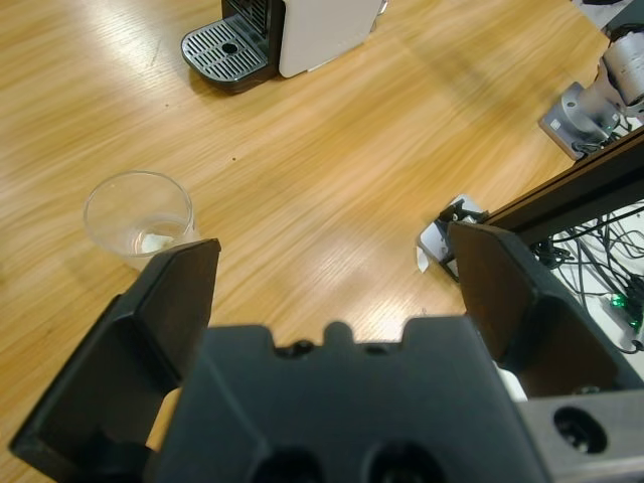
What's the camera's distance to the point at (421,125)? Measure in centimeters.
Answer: ~44.0 cm
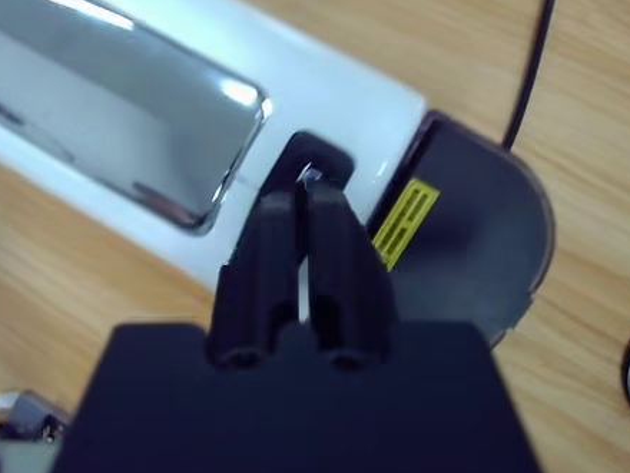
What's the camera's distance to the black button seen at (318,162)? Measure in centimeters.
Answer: ~11.9 cm
